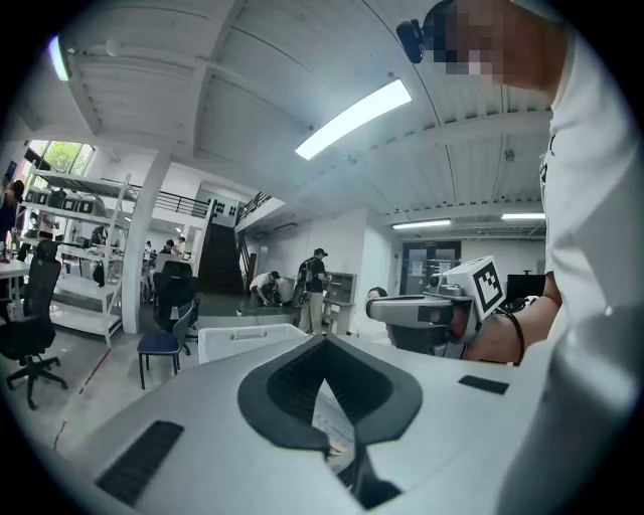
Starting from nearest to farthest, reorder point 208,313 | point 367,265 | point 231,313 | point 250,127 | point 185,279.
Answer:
point 185,279, point 250,127, point 208,313, point 231,313, point 367,265

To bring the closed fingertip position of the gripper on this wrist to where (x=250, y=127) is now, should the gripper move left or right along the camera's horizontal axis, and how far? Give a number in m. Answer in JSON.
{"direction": "left", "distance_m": 0.895}

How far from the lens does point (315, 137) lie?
120.5 centimetres

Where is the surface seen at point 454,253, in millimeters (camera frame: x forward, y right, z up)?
(3521, 3815, 110)

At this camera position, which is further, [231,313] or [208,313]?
[231,313]

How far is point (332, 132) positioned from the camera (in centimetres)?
112.4

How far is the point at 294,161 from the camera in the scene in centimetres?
211.1

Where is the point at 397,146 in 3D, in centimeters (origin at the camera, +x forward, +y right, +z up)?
(141.3, 89.2, 129.5)

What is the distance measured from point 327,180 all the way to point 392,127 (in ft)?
4.07

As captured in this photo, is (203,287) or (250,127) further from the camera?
(203,287)

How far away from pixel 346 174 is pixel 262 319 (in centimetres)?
289.6

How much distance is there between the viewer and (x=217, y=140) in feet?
5.28

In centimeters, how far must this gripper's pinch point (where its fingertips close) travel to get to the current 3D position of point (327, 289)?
333.7

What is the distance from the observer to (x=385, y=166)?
6.341 ft

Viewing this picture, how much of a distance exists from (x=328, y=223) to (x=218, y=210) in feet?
25.48

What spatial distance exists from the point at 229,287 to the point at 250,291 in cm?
65.6

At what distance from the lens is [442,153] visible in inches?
54.90

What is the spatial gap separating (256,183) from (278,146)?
2.964ft

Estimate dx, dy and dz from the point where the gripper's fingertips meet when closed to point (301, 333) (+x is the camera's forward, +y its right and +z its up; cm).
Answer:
(55.8, -10.0, -30.4)

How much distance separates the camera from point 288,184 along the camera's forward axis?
279.7 cm

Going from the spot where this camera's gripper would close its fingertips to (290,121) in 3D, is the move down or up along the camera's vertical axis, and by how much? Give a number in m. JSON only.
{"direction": "up", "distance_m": 1.631}

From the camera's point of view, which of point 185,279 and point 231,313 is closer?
point 185,279

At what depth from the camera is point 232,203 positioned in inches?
331.05

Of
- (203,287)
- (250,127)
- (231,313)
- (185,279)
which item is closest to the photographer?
(185,279)

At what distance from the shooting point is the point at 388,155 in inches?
59.86

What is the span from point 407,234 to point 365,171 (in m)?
2.87

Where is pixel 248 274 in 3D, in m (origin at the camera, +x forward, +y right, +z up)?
(4.229, -2.160, -0.484)
